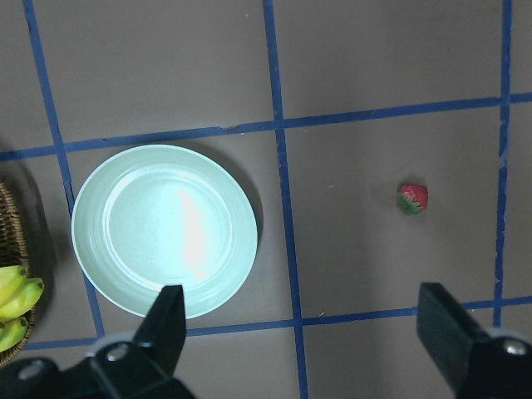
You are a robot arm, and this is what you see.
**Find the distance between the red strawberry and the camera. Use a full sentence.**
The red strawberry is at a depth of 40.6 centimeters.

**open gripper how much for the red strawberry? Use a full sentence.**
To grasp the red strawberry, the gripper must open about 3.1 centimeters.

